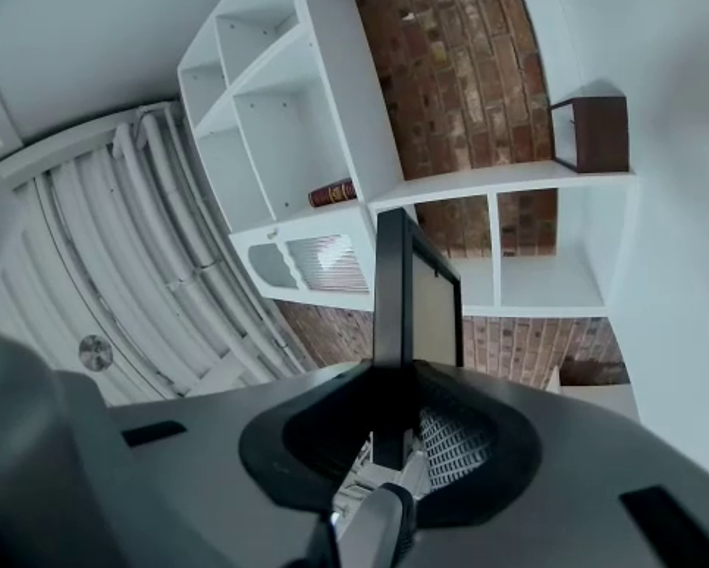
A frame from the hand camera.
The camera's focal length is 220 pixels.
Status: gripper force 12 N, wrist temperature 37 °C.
**Compare pixel (489, 66) with pixel (209, 125): which one is closer to the camera?**
pixel (489, 66)

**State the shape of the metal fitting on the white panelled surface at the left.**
The metal fitting is round.

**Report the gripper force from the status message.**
The gripper force is 12 N.

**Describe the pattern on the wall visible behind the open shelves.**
Rows of bricks

**Tell me the distance between the camera and pixel (316, 87). No need to be exact.**
roughly 54 centimeters

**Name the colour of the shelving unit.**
White

**distance camera the book located at (331, 193)
No need to be exact.**
roughly 56 centimeters

**Which sits in front relative to the camera, pixel (225, 383) or pixel (376, 103)?**
pixel (376, 103)

